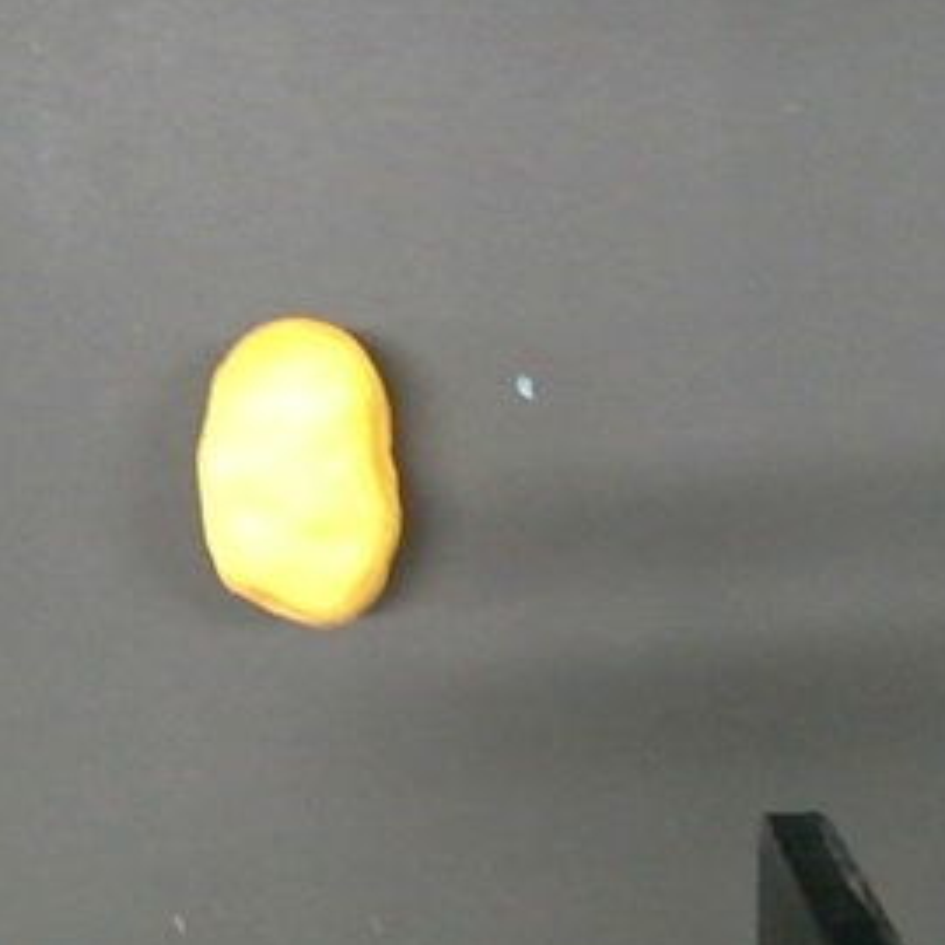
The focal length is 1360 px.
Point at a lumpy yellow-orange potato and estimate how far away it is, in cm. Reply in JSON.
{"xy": [295, 439], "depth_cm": 39.6}
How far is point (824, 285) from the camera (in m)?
0.43
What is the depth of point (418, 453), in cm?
44.2
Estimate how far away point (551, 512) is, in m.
0.44
